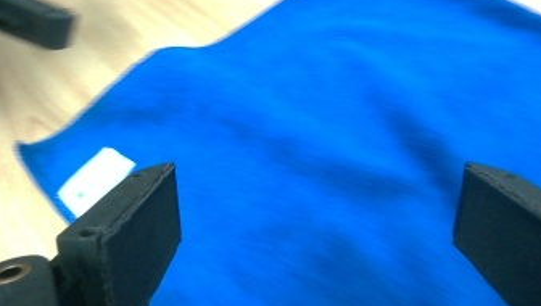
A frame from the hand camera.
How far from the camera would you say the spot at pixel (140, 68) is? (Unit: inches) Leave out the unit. 8.0
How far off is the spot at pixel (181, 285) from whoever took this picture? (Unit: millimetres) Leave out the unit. 148
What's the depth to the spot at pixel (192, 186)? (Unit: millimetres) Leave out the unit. 174
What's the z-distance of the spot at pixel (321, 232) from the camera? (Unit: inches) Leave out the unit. 6.1
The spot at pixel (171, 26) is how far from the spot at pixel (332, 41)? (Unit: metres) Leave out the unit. 0.116
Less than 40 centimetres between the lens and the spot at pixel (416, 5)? Yes
